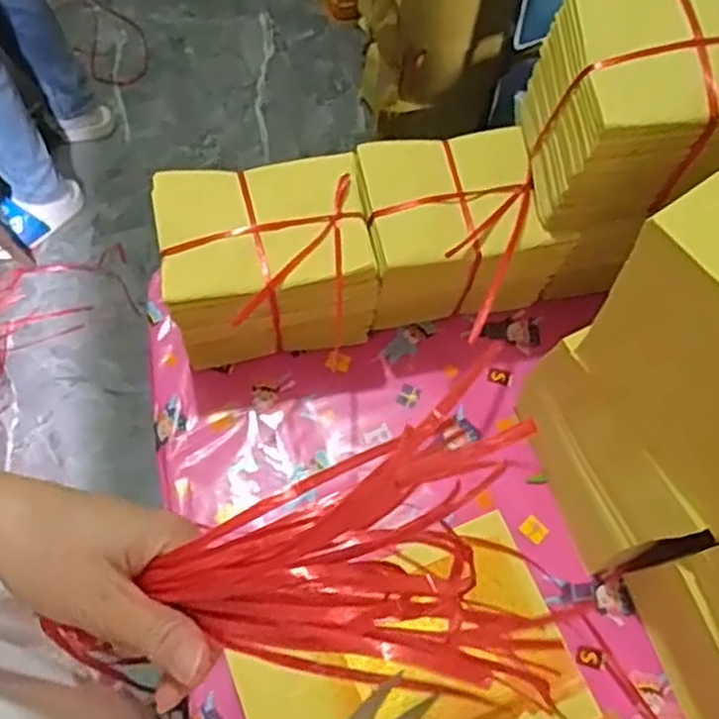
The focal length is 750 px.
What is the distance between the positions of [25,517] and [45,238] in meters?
1.379

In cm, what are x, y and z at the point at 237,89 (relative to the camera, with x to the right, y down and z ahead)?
(-27.4, -60.5, 168.9)

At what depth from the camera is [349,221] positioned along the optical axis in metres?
0.598

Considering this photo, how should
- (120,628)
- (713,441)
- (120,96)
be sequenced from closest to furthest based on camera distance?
1. (120,628)
2. (713,441)
3. (120,96)

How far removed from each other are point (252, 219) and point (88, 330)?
3.329 feet

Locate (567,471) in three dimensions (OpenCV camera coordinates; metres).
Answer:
(0.165, 0.089, 0.595)

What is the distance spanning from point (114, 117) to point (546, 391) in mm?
1425

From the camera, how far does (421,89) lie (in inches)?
58.61

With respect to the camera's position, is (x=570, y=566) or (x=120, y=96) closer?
(x=570, y=566)

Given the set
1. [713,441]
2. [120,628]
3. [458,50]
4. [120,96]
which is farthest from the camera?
[120,96]

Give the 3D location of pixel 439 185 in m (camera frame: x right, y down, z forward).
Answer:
(0.065, -0.141, 0.611)

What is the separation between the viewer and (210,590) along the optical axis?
11.92 inches

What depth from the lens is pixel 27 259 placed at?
5.041 ft

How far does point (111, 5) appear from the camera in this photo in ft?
5.872

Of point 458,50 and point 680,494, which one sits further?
point 458,50

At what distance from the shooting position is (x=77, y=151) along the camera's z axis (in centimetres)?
165.5

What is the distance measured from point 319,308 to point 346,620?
350mm

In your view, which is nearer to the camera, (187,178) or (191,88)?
(187,178)

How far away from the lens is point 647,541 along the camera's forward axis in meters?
0.536

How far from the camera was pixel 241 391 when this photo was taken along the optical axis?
672 millimetres

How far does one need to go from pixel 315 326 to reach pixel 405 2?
0.945m

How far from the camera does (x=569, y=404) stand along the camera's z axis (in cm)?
56.3

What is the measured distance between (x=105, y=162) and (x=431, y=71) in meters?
0.745
